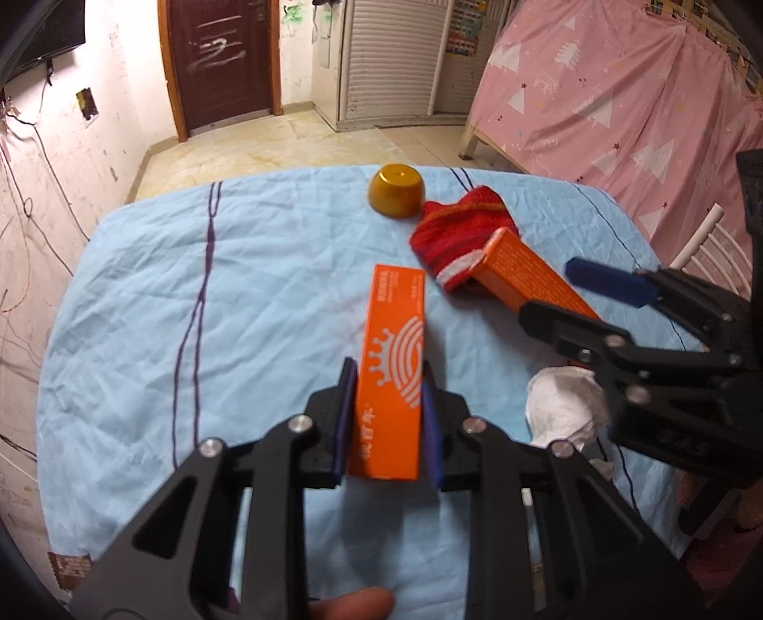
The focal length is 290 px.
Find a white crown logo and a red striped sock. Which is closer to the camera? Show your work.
White crown logo: pixel (385, 358), depth ≈ 10.8 cm
Red striped sock: pixel (458, 239), depth ≈ 16.4 cm
Comparison: 10.8 < 16.4
Answer: white crown logo
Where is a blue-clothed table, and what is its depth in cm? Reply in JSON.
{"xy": [191, 286], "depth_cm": 14.4}
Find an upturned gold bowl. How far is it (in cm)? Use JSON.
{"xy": [397, 191], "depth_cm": 18.3}
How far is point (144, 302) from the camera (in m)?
0.132
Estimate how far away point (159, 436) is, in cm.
9.6
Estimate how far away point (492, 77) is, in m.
1.240
